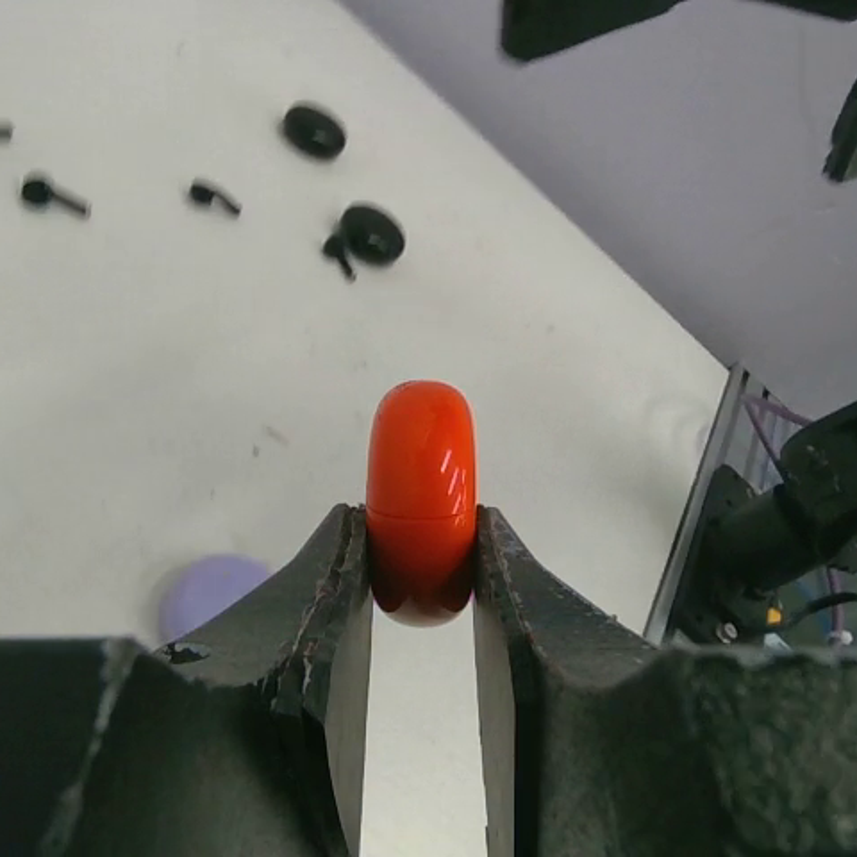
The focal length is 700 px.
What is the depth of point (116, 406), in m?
0.320
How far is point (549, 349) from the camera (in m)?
0.553
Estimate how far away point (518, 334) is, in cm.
54.1
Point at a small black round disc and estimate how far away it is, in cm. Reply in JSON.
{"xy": [309, 129], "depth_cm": 52.0}
